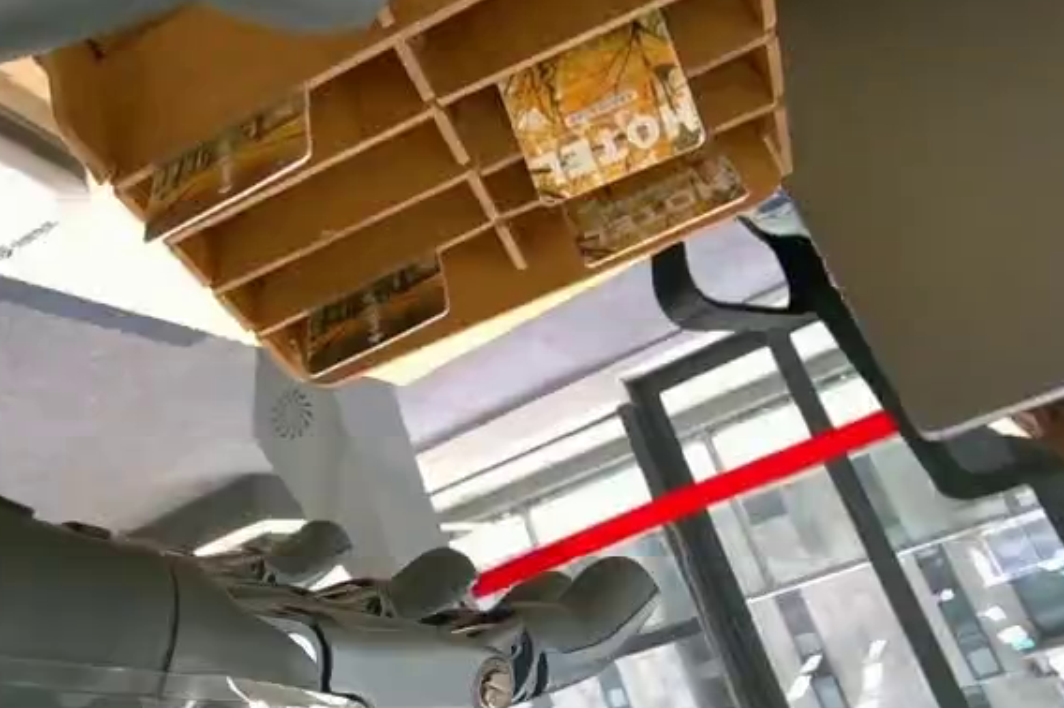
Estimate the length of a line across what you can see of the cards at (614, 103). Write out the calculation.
True size ≈ 5.4 cm
Opposite edges: (518, 142), (683, 76)
Size in pixels = √((683 - 518)² + (142 - 76)²) = 178 px
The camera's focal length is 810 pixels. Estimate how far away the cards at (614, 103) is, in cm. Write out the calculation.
Distance from the camera = focal length × true size / size in pixels = 810 × 5.4 / 178 = 24.6 cm
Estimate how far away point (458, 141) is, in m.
0.256
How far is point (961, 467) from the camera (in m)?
1.091
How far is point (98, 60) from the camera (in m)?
0.265
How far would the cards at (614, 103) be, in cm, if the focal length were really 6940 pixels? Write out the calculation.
Distance from the camera = focal length × true size / size in pixels = 6940 × 5.4 / 178 = 210.5 cm
